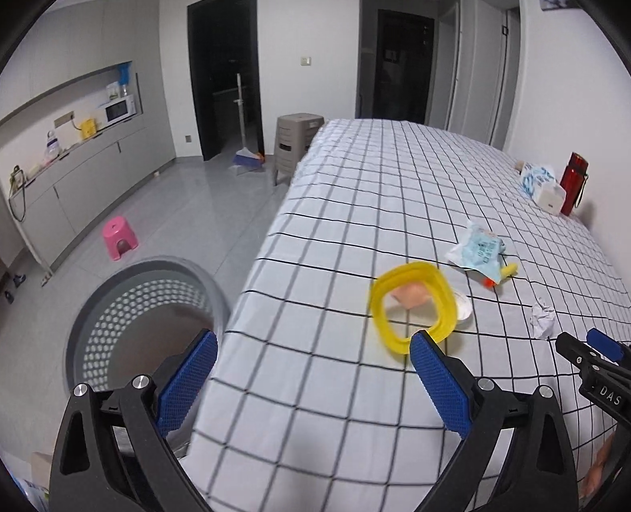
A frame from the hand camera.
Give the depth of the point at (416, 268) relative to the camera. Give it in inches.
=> About 7.9in.
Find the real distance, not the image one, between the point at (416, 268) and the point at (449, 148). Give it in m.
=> About 0.676m.
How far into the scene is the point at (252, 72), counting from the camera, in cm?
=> About 178.0cm.
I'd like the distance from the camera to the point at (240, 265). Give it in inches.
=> About 52.3in.
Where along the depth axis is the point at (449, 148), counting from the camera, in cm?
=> About 65.4cm.
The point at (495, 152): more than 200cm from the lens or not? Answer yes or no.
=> No.
